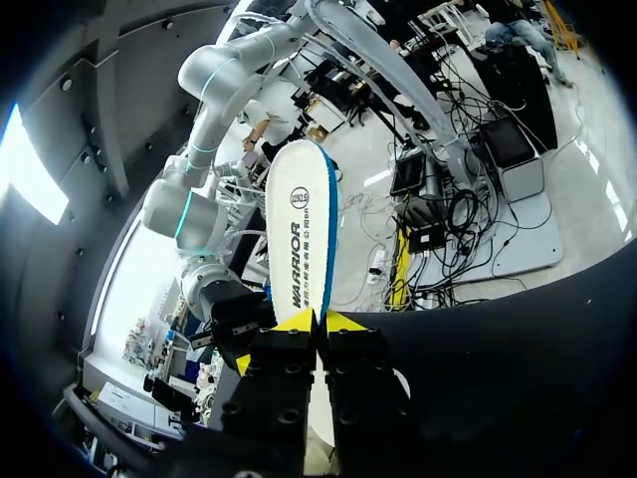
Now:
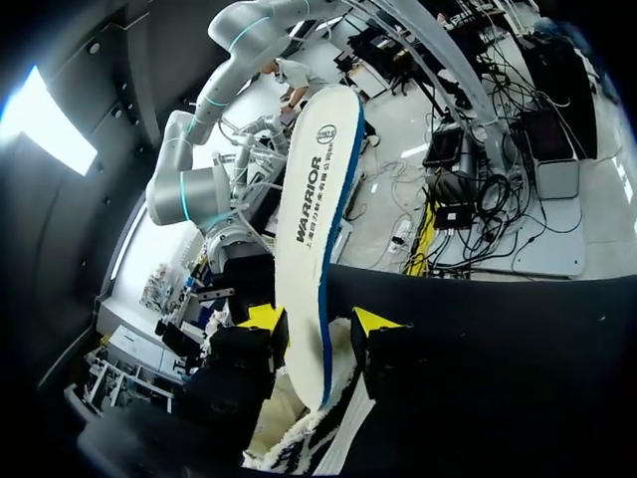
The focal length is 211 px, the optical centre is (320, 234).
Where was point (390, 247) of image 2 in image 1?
[368, 279]
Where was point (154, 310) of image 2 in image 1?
[139, 365]
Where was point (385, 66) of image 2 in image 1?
[342, 98]
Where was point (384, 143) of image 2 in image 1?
[347, 176]
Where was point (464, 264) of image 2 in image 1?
[445, 281]
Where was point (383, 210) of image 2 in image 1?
[356, 243]
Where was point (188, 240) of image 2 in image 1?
[164, 292]
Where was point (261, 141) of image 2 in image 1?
[227, 188]
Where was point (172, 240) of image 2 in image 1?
[148, 293]
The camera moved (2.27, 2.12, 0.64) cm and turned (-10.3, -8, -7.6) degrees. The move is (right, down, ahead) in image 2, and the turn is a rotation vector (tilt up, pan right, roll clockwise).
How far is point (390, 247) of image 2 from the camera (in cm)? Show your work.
Match in image 1: (368, 279)
Lens distortion: small
With the camera's turn undone = (368, 279) rotated by (10.3, 8, 7.6) degrees = (394, 249)
Parallax in x = 394 - 390 = 4 px, too small to triangulate
Estimated depth: about 129.9 cm
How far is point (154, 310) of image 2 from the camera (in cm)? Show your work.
Match in image 1: (139, 365)
Lens distortion: too large to triangulate
Estimated depth: about 344.9 cm
